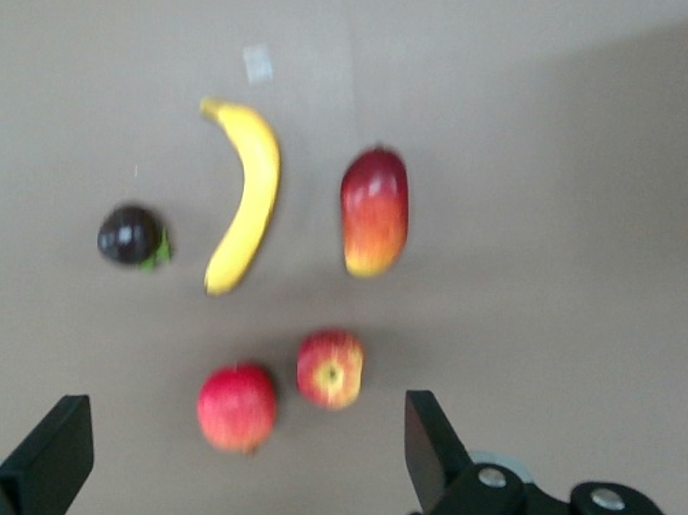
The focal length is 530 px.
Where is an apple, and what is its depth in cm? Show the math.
Location: (330, 352)
Opposite edges: (328, 408), (332, 329)
Span in the image = √((332 - 328)² + (408 - 329)²) = 79 px
True span ≈ 7.2 cm
Depth = focal length × true span / span in the image = 530 × 7.2 / 79 = 48.3 cm
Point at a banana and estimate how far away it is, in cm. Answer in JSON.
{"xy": [251, 136], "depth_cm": 50.3}
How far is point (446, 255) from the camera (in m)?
0.532
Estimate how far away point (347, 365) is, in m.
0.478
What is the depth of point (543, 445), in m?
0.545
